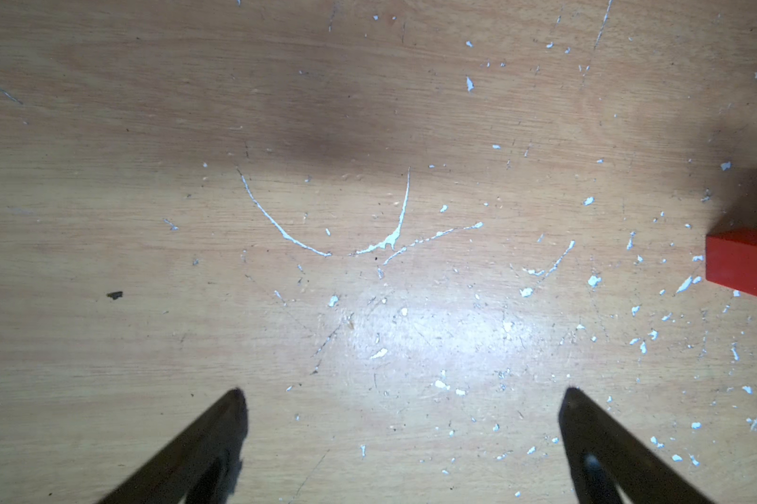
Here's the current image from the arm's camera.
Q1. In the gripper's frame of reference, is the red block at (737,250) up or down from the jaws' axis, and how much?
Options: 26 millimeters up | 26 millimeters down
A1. 26 millimeters down

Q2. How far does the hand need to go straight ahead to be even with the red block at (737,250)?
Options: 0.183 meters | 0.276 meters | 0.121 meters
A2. 0.121 meters

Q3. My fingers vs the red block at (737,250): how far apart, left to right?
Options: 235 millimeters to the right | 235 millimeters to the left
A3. 235 millimeters to the right

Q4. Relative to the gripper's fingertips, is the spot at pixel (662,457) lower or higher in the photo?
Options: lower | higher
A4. lower

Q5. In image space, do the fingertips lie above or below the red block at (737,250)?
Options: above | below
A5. below

